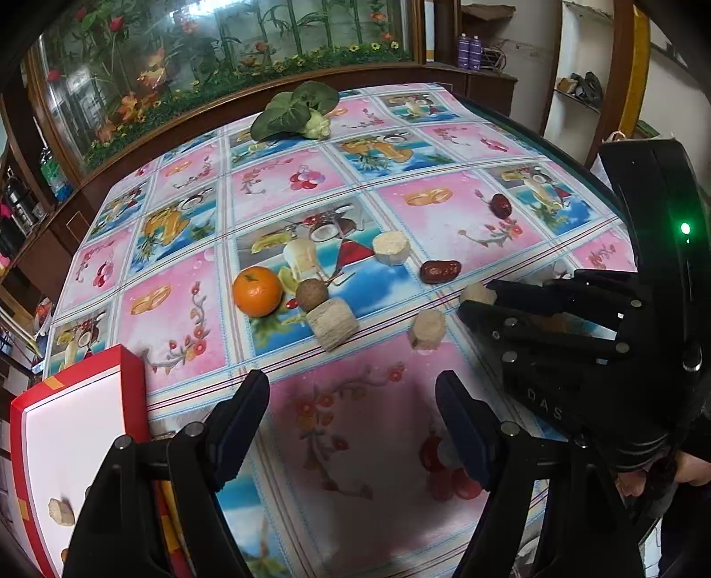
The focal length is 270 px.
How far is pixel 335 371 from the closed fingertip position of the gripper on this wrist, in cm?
3.3

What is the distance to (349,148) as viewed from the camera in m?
0.325

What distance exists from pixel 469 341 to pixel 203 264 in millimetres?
227

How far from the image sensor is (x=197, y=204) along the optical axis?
287mm

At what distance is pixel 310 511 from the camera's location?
11.4cm

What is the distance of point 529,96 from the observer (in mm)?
1000

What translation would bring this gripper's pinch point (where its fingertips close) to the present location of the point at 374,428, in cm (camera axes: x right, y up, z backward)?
(1.2, -3.6, -0.9)

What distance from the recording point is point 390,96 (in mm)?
422

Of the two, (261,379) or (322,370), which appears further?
(322,370)

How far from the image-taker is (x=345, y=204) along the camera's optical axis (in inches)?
9.79

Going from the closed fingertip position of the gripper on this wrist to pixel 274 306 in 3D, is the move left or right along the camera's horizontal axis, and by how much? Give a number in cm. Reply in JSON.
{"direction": "left", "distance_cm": 5.2}

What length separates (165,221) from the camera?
0.278 meters

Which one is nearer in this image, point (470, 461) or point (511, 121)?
point (470, 461)

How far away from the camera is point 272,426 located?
144 millimetres

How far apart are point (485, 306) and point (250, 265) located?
0.180 m

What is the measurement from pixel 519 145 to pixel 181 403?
533mm

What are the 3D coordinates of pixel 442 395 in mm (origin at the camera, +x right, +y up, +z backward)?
(35, -37, -98)

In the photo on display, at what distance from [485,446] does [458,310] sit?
0.361ft

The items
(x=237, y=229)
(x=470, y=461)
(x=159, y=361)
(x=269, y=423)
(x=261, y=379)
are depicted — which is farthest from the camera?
(x=237, y=229)

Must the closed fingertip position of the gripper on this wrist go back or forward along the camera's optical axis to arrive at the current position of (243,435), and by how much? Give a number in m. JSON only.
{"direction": "back", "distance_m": 0.051}

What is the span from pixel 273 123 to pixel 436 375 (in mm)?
393

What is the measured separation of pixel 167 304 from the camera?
0.203 metres

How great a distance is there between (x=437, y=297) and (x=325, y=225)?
0.116 metres

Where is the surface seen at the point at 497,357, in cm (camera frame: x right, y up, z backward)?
(9.2, -3.6, -15.5)

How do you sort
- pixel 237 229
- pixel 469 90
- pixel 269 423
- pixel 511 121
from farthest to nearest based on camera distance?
pixel 469 90 → pixel 511 121 → pixel 237 229 → pixel 269 423

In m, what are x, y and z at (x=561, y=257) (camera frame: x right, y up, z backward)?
(0.192, 0.040, -0.196)

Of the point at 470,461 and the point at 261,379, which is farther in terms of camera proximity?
the point at 261,379
